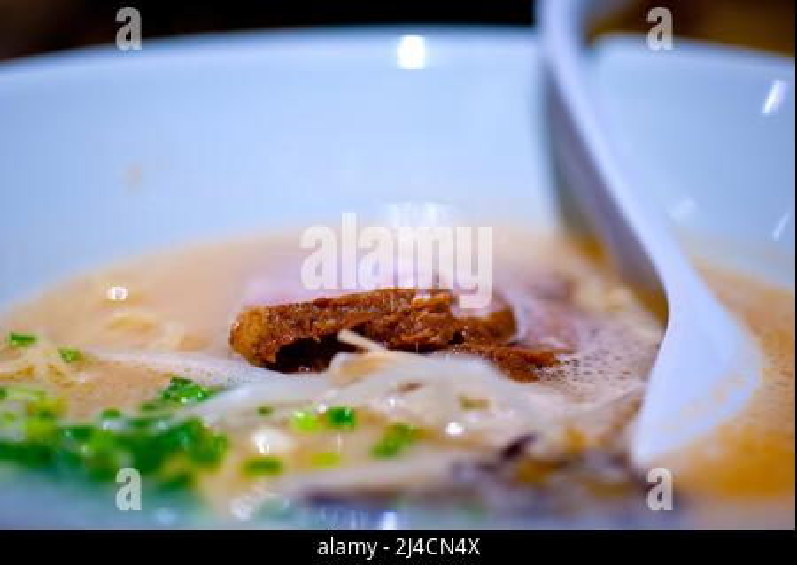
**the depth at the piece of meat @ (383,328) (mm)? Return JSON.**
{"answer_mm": 255}

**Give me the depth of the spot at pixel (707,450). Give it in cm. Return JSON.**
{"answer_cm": 23}

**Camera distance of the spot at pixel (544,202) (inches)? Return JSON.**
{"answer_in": 14}

